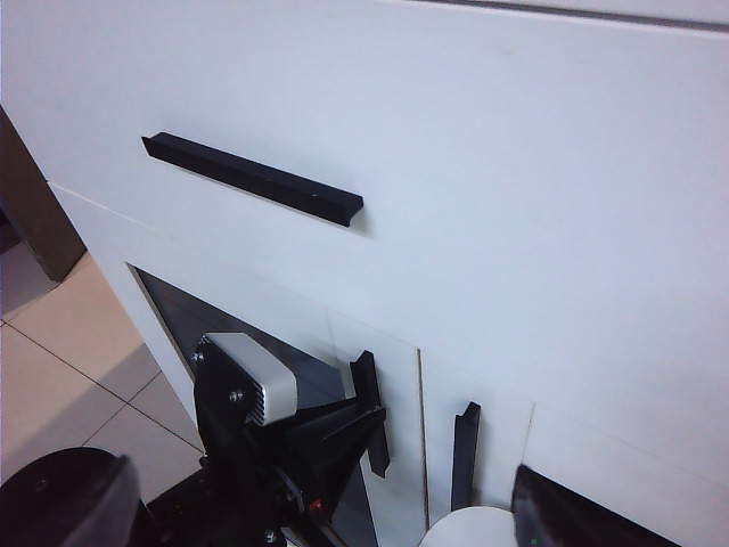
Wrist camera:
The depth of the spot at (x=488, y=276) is 9 in.
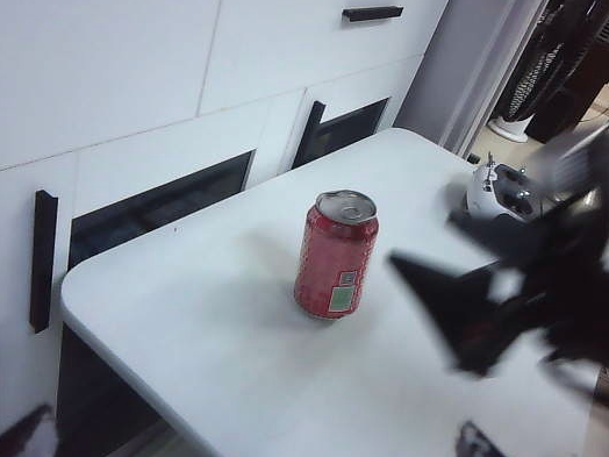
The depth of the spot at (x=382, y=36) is 29 in.
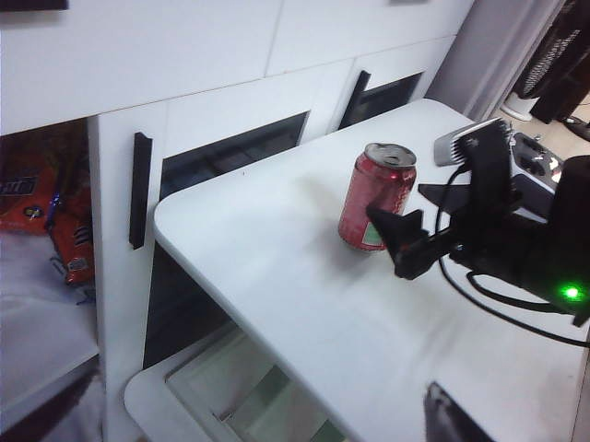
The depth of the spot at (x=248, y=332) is 15 in.
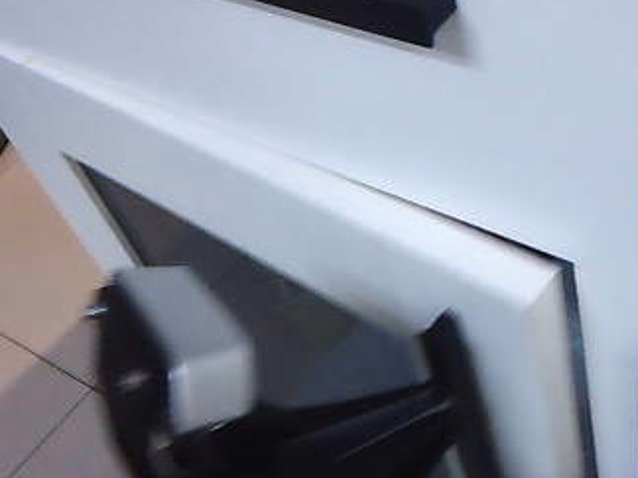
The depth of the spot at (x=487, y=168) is 11 in.
